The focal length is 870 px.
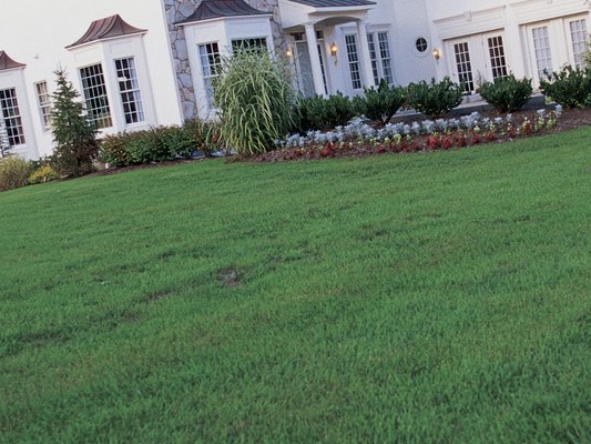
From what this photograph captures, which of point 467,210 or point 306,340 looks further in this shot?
point 467,210

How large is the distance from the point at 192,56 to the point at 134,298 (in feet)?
52.8

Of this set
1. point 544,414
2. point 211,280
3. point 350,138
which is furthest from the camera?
point 350,138

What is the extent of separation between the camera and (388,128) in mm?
15471

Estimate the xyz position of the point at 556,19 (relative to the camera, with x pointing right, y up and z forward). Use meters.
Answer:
(7.54, 5.85, 24.87)

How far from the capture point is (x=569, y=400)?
353 centimetres

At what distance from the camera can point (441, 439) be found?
3.36 meters

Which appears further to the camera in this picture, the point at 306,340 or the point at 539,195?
the point at 539,195

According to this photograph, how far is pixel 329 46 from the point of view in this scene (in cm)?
2451

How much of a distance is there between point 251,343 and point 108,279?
285 cm

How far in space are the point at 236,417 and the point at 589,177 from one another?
6.15 meters

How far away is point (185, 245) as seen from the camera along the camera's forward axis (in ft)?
27.3

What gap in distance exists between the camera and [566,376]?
12.3ft

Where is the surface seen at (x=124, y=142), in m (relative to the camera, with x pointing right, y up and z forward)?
(-3.99, 1.85, 20.34)

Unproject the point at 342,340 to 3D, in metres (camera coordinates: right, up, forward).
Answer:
(0.25, -0.64, 4.70)

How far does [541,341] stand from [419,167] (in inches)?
322

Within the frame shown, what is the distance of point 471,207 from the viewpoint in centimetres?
818

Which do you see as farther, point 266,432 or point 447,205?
point 447,205

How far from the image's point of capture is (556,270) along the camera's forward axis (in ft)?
17.8

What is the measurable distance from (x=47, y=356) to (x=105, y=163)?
54.5 ft

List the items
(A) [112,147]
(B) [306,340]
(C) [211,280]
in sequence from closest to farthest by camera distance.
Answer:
(B) [306,340] → (C) [211,280] → (A) [112,147]

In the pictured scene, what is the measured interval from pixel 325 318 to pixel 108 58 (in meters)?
18.3

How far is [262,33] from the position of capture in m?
22.2
